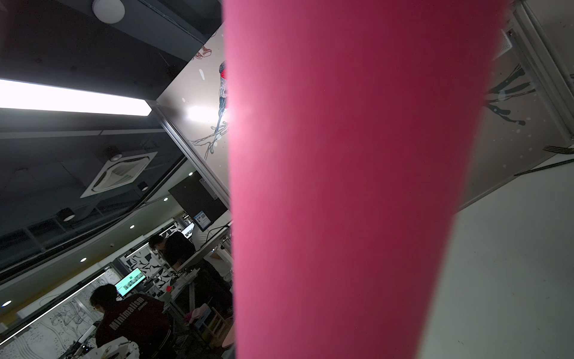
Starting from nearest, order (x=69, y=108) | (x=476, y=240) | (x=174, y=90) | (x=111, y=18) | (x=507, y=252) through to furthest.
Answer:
1. (x=507, y=252)
2. (x=69, y=108)
3. (x=476, y=240)
4. (x=174, y=90)
5. (x=111, y=18)

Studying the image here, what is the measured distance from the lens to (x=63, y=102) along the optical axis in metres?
0.472

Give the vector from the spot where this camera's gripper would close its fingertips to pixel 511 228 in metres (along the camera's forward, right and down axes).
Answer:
(0.388, 0.531, 0.064)

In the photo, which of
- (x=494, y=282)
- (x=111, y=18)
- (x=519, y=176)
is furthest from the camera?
(x=111, y=18)

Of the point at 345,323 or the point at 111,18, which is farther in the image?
the point at 111,18

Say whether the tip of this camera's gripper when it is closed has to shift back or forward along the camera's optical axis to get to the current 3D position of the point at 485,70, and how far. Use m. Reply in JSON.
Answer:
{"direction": "back", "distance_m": 0.020}

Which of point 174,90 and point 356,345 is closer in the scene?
point 356,345

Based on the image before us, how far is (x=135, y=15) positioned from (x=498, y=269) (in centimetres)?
299.3

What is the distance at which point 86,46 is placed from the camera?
2151 millimetres

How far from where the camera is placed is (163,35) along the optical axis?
2350mm

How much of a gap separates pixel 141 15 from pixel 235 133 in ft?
9.302

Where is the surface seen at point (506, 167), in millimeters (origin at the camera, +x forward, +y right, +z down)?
(659, 715, -28)

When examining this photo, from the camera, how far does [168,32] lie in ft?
7.787

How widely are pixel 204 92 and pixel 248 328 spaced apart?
80.4cm

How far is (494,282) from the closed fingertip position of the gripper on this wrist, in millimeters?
557

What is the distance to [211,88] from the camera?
74.5 cm

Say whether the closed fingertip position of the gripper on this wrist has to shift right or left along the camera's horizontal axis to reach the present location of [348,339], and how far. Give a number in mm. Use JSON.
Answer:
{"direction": "right", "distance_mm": 17}

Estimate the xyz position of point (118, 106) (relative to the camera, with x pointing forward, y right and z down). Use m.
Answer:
(0.590, -0.498, -0.193)

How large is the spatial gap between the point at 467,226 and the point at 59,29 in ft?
10.800

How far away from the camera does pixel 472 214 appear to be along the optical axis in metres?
0.592

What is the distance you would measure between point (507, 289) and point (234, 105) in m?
0.600

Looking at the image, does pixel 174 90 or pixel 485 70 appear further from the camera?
pixel 174 90

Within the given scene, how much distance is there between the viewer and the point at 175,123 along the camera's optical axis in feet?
2.603

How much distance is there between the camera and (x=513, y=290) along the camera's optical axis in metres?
0.388

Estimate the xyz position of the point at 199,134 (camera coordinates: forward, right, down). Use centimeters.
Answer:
(79.1, -34.7, -15.6)

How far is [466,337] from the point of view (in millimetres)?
380

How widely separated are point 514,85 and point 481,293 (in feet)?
1.957
